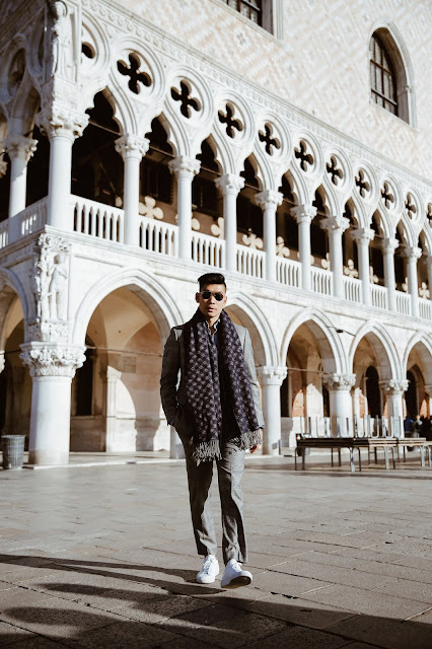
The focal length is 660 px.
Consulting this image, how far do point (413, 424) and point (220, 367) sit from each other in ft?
53.0

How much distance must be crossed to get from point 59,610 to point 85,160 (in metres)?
15.2

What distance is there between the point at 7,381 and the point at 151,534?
47.3 feet

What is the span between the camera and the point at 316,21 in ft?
60.4

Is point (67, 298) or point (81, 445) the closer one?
point (67, 298)

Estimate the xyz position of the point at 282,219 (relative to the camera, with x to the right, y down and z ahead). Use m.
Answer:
(1.97, -3.11, 19.47)

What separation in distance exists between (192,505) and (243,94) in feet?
45.8

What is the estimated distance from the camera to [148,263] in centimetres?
1291

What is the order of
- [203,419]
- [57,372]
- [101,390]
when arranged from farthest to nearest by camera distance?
[101,390] > [57,372] > [203,419]

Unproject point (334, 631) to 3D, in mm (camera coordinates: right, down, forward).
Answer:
(424, 1102, 2359)

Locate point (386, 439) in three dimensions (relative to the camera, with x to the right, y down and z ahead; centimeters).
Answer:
(258, 174, 994)

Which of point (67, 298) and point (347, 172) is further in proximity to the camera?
point (347, 172)

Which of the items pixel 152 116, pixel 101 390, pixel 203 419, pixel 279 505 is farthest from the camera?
pixel 101 390

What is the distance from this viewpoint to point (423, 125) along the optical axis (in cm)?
2262

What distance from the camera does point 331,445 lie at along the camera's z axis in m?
9.72

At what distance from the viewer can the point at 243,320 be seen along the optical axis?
15055 mm

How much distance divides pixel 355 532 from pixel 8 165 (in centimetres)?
1372

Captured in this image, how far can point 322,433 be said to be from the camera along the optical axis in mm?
20078

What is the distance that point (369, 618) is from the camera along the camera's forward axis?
8.22 ft

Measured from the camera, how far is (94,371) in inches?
659

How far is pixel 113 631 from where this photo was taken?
2375 mm

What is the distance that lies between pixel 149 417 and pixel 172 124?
7.45 metres

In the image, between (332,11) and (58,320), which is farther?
(332,11)
